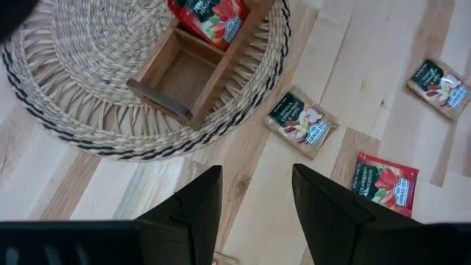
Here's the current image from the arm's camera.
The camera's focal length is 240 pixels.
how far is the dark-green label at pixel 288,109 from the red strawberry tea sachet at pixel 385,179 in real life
Around 5.7 in.
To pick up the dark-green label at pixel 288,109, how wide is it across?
Around 1.7 in.
